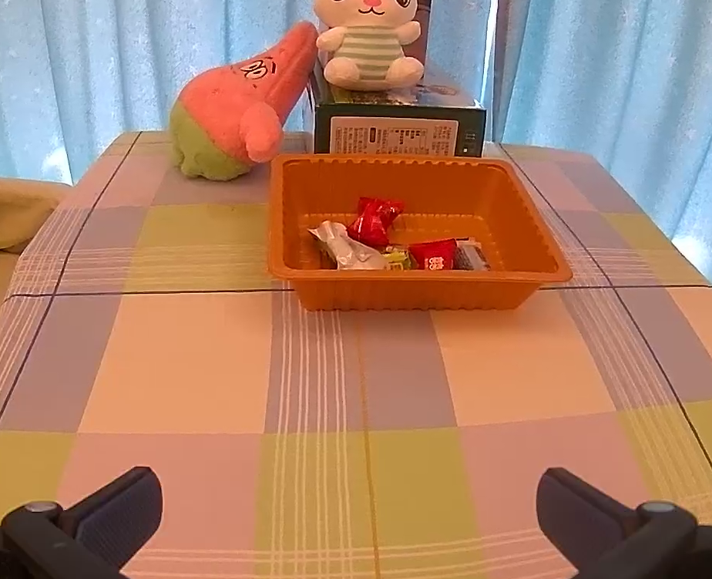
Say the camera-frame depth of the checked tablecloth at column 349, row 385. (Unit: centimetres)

Depth: 45.8 centimetres.

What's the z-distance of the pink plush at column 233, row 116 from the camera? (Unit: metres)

About 0.678 metres.

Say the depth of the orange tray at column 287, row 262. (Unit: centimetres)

Its depth is about 50.5 centimetres.

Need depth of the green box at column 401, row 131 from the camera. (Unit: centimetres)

The green box at column 401, row 131 sits about 65.6 centimetres away.

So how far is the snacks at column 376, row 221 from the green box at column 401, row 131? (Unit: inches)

5.3 inches or so.

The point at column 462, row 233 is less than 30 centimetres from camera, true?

no

